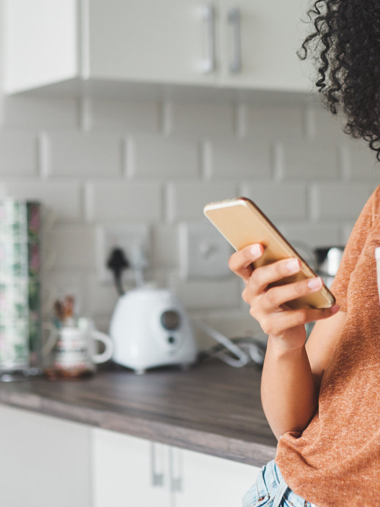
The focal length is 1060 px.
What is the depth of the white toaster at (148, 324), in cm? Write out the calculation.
Endpoints: (144, 285), (144, 371)
True size ≈ 17.6 cm
Size in the image = 371 − 285 = 86 px
Depth = focal length × true size / size in the image = 1060 × 17.6 / 86 = 216.9 cm
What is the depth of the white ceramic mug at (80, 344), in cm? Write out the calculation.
Endpoints: (46, 347), (113, 347)
True size ≈ 13.3 cm
Size in the image = 113 − 46 = 67 px
Depth = focal length × true size / size in the image = 1060 × 13.3 / 67 = 210.4 cm
